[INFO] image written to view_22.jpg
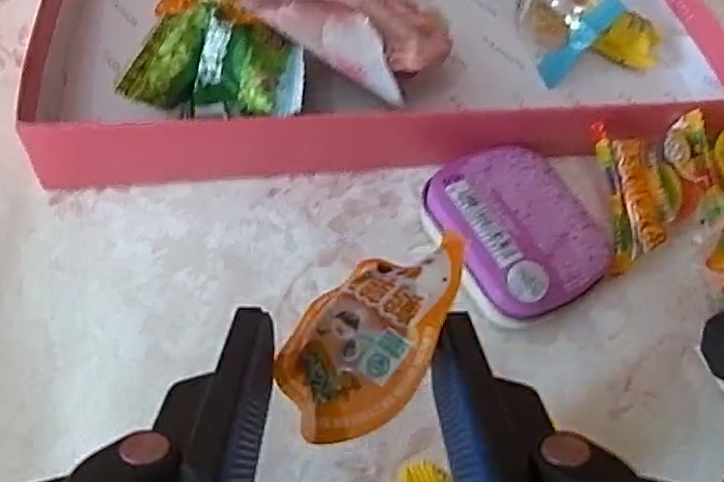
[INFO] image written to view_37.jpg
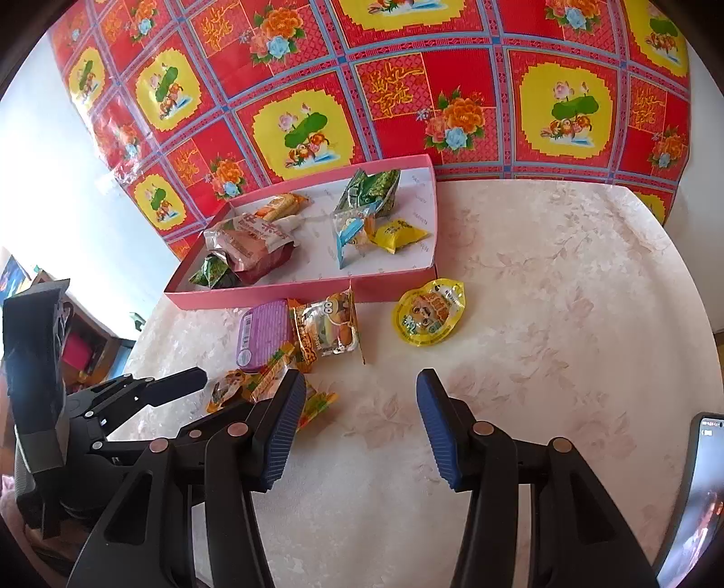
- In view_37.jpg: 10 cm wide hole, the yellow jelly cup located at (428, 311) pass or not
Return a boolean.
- true
